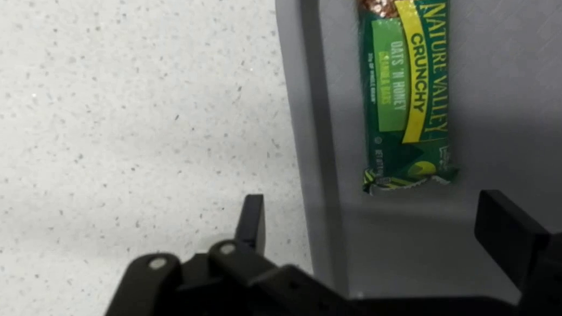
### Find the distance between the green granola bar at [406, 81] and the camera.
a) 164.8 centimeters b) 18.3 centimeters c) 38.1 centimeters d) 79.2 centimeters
b

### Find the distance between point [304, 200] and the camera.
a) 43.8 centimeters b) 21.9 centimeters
b

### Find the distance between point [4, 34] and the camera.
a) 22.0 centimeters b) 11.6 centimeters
a

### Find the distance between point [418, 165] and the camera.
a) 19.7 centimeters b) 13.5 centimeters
a

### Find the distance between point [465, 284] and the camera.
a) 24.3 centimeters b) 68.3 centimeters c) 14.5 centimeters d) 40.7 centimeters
a

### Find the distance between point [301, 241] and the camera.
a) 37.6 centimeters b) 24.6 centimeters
b

